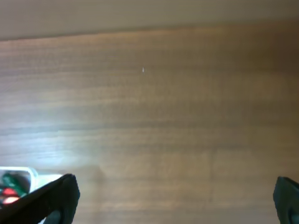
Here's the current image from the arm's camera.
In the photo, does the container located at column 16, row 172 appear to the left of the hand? yes
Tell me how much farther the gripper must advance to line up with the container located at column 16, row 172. about 230 mm
